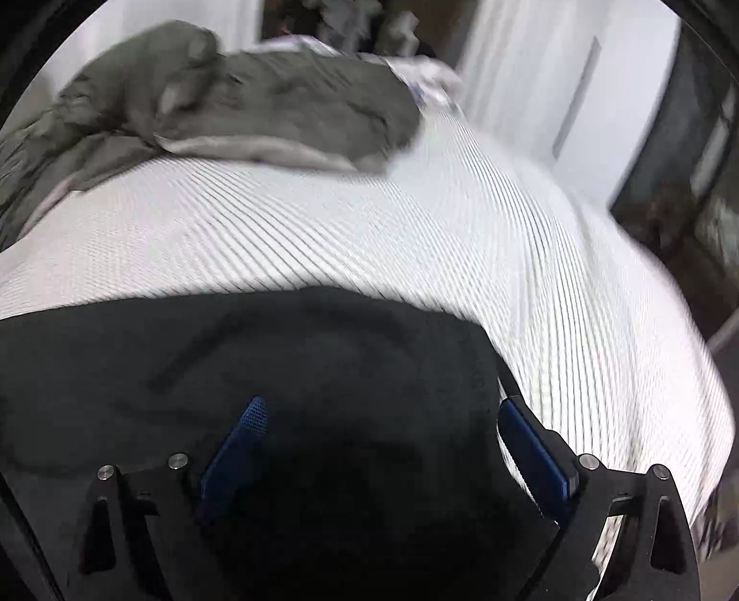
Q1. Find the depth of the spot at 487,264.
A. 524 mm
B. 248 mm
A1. B.

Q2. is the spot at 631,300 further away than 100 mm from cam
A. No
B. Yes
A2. B.

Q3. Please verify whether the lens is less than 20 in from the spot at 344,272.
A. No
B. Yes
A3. B.

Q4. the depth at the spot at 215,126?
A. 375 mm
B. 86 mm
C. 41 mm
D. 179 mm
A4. A.

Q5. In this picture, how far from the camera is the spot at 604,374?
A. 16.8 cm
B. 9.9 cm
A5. A.

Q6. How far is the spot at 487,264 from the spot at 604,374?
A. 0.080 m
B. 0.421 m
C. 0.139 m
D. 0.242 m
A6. C.

